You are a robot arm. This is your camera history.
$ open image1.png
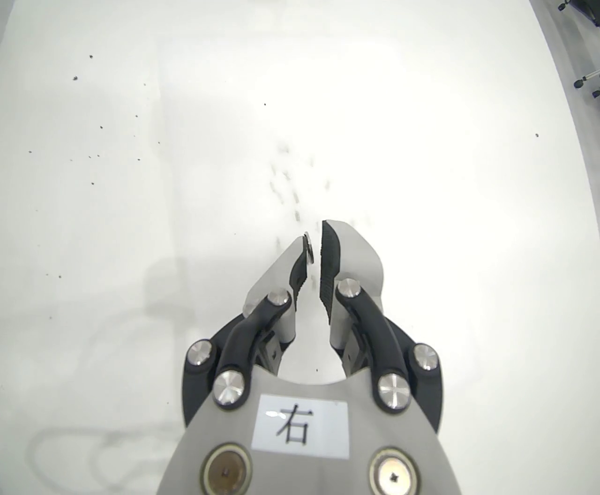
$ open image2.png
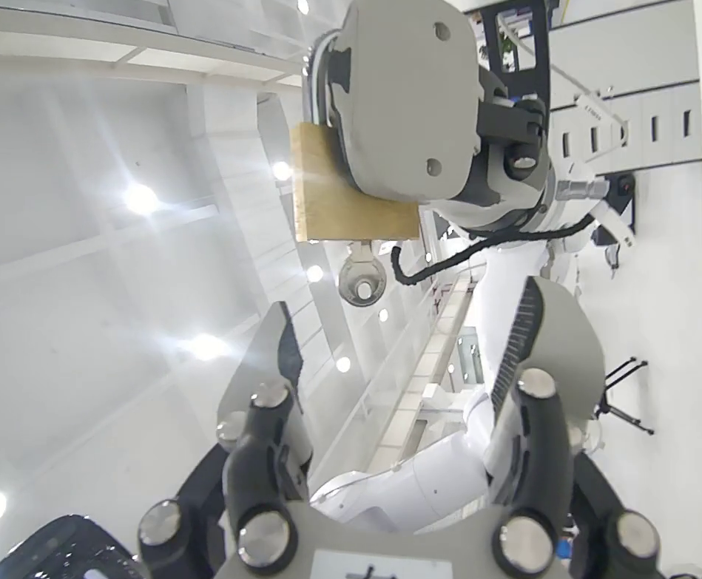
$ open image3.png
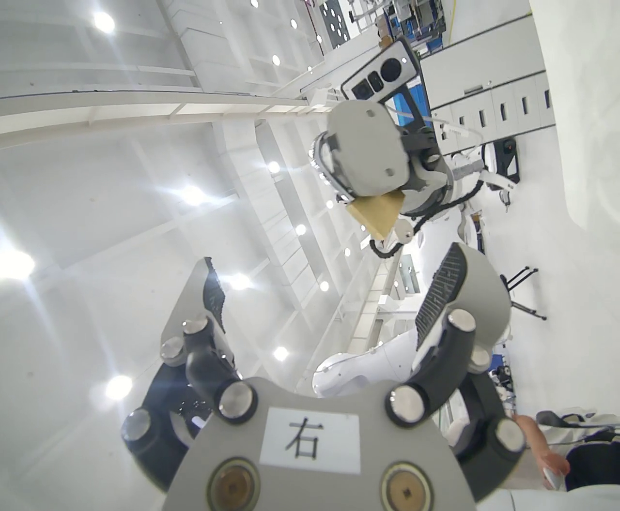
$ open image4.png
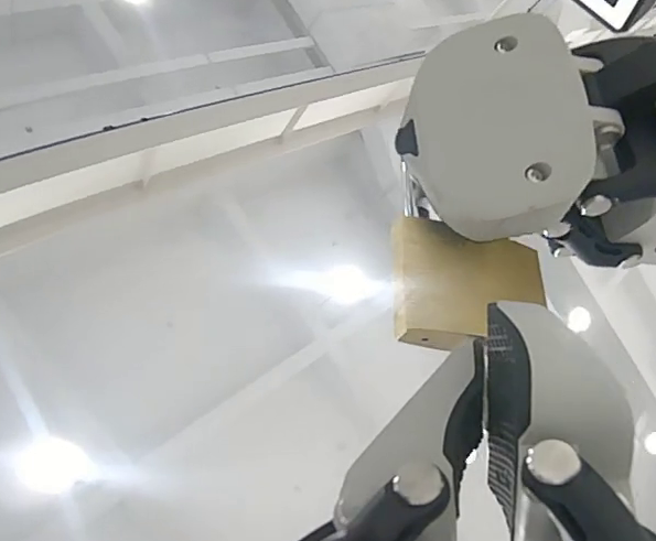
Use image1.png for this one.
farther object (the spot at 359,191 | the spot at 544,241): the spot at 544,241
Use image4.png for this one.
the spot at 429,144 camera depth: 142 millimetres
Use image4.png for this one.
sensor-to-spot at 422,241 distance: 162 millimetres
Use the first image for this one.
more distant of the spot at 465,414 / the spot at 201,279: the spot at 465,414
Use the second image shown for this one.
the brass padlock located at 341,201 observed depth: 141 millimetres
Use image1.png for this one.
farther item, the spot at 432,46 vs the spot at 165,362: the spot at 432,46
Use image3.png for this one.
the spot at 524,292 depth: 2614 millimetres
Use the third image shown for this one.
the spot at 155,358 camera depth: 2635 millimetres
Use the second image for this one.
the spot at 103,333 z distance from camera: 2989 millimetres
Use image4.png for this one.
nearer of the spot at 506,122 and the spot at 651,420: the spot at 506,122
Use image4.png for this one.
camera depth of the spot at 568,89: 129 millimetres
